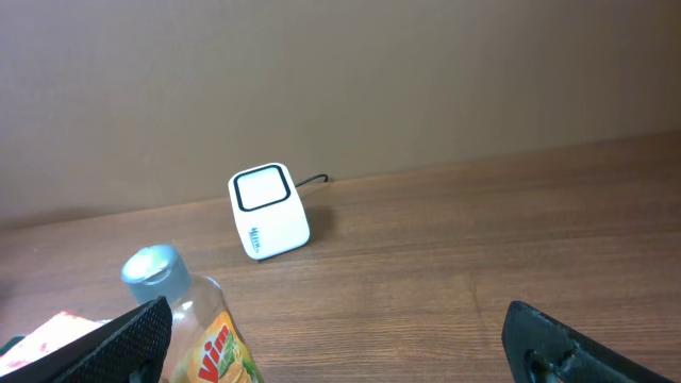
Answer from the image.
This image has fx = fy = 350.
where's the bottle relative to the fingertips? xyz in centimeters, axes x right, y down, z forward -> (-7.7, 6.5, 11.3)
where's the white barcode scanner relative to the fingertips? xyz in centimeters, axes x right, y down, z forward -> (-8.5, 0.1, 35.3)
